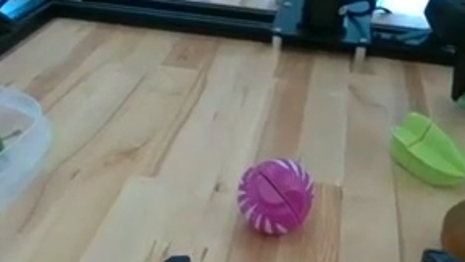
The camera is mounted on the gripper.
From the image, the width of the pink striped ball is estimated at 5.3 cm.
The camera sees the pink striped ball at a depth of 36.8 cm.
